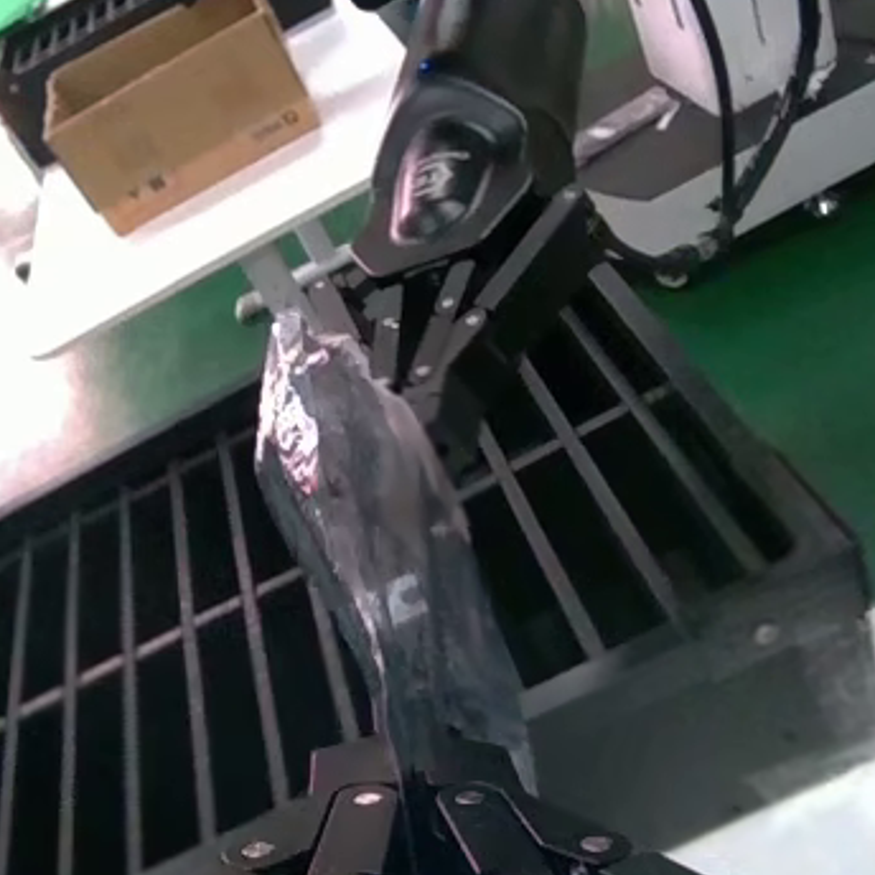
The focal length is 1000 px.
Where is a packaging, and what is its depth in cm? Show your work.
Location: (194, 95)
Edge pixels: (64, 165), (283, 46)
Size in pixels = sqrt((283 - 64)**2 + (165 - 46)**2) = 249 px
True size ~ 30.3 cm
Distance from the camera = focal length * true size / size in pixels = 1000 * 30.3 / 249 = 121.7 cm
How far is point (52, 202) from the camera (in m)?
1.499
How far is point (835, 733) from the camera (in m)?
0.449
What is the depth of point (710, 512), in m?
0.460
